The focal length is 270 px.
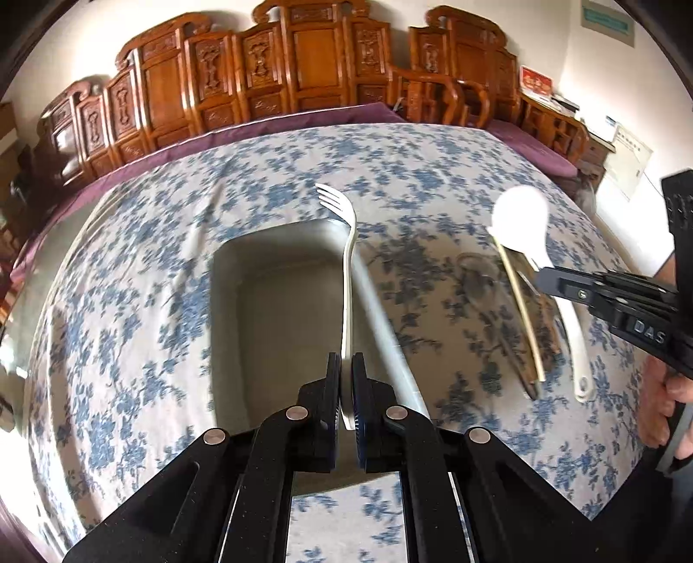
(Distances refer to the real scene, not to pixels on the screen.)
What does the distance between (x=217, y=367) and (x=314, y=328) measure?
90 mm

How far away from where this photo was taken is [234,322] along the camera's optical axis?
218mm

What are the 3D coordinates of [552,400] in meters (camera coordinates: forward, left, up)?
(0.178, -0.192, -0.099)

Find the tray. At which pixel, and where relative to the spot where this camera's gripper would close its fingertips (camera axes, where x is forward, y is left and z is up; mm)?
(277, 321), offset (99, 60, 12)

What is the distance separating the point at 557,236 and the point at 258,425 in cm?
46.0

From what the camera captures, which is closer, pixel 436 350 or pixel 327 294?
pixel 436 350

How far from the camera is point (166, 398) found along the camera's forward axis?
0.606 ft

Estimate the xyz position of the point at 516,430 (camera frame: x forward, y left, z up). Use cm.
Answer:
(16.7, -14.3, -11.3)

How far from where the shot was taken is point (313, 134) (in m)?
0.495

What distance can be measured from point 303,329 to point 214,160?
44.1 centimetres

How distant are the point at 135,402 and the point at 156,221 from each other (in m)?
0.288

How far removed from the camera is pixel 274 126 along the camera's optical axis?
32.73 inches

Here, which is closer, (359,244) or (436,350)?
(436,350)

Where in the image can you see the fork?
(348,277)

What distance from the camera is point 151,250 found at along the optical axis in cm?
29.5

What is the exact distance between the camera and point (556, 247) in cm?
29.7

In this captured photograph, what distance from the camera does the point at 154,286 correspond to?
0.258m

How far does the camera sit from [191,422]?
174 mm

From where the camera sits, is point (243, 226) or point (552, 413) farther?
point (243, 226)
